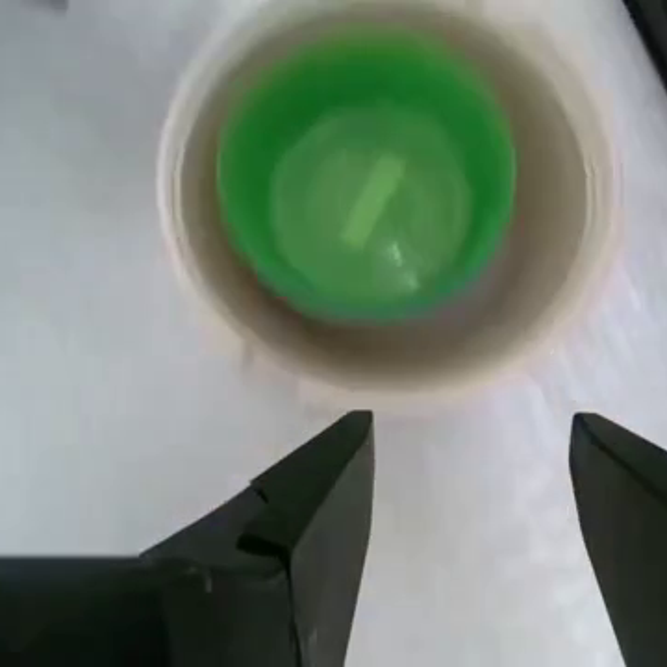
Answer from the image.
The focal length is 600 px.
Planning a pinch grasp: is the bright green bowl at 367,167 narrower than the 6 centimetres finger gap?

nope

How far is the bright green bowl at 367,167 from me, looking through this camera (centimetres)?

27.4 centimetres

